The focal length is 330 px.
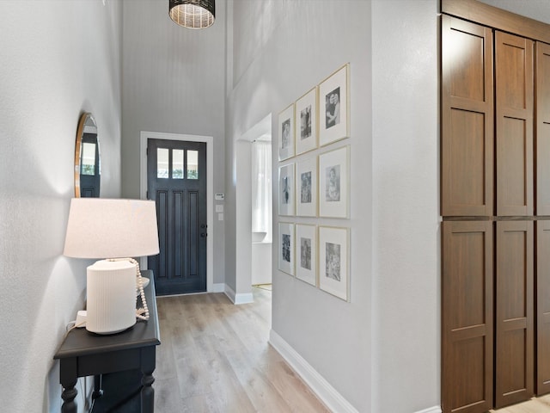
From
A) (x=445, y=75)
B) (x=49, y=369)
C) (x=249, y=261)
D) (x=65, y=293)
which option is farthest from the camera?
(x=249, y=261)

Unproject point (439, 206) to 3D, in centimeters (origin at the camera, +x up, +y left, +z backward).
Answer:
(0, -94, -190)

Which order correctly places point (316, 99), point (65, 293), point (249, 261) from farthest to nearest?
point (249, 261) → point (316, 99) → point (65, 293)

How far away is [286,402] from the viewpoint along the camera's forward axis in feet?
7.16

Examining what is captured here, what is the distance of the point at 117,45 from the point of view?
12.8ft

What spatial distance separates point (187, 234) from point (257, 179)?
1629 mm

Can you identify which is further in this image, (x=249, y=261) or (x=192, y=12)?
(x=249, y=261)

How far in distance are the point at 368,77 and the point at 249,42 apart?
109 inches

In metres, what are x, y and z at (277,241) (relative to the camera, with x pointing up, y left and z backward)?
(-0.32, -0.02, -3.03)

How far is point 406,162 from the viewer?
1829mm

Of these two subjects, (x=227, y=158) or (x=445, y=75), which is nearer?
(x=445, y=75)

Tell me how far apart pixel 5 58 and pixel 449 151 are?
201cm

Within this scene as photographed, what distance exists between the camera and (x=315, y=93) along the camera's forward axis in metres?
2.29

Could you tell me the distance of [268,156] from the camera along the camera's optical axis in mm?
5875

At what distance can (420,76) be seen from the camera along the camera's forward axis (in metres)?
1.87

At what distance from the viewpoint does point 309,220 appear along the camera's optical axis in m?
2.44

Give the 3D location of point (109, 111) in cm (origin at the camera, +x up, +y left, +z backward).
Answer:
(90, 157, -316)

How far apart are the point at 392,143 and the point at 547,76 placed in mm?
1381

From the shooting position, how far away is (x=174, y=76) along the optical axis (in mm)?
4781

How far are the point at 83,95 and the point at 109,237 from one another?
40.1 inches

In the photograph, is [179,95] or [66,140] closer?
[66,140]

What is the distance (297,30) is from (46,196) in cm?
217

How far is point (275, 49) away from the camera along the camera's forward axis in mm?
3047
